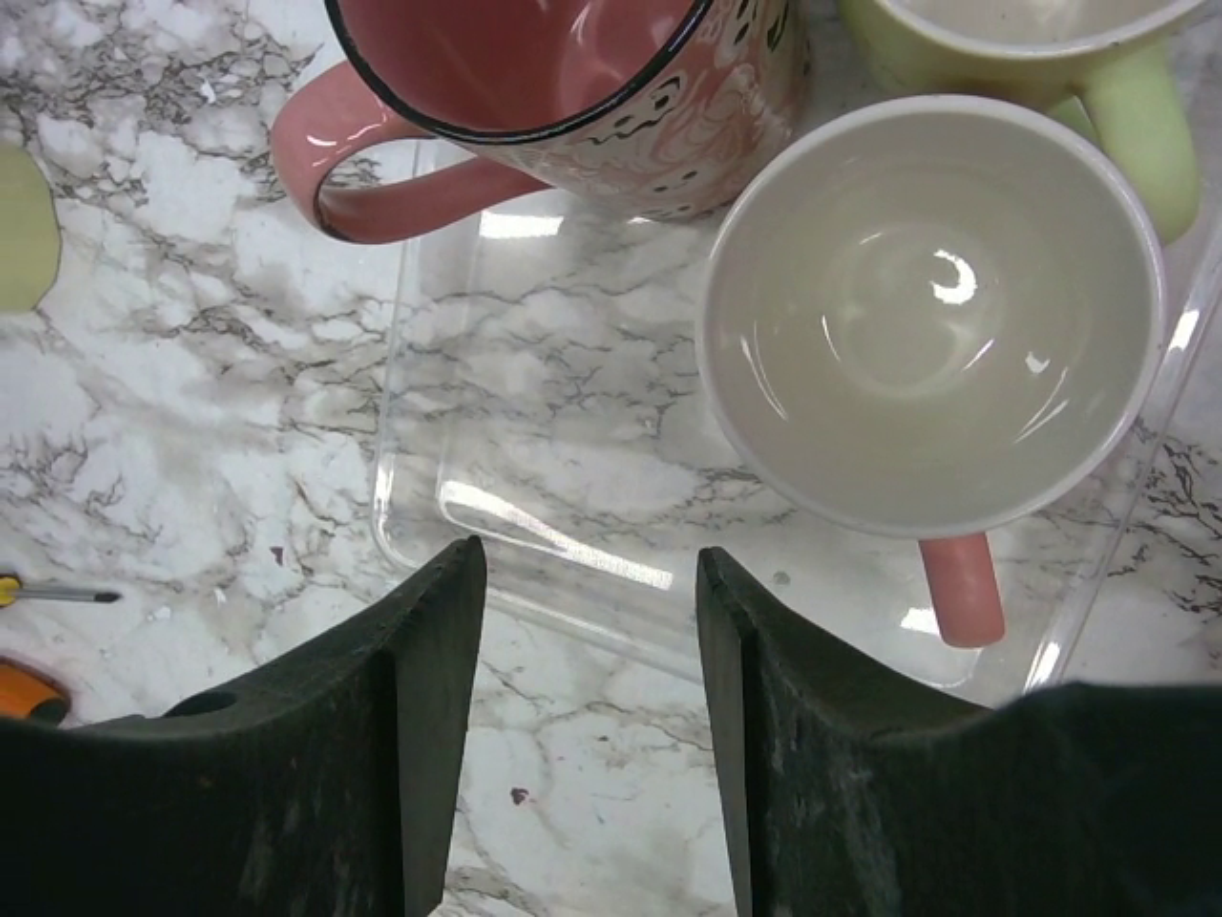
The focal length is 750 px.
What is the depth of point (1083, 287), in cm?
13.9
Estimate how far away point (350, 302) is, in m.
0.300
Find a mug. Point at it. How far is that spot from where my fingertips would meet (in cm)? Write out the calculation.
Where the fingertips would meet: pixel (587, 562), depth ≈ 14.9 cm
Mug: pixel (642, 106), depth ≈ 13.6 cm
Ahead = object depth - fingertip depth = 13.6 - 14.9 = -1.3 cm
Right of the fingertips ≈ 1.1 cm
Down from the fingertips ≈ -8.5 cm
Distance = sqrt(ahead^2 + right^2 + down^2) = sqrt((-1.3)^2 + 1.1^2 + (-8.5)^2) = 8.7 cm
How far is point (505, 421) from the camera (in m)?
0.288
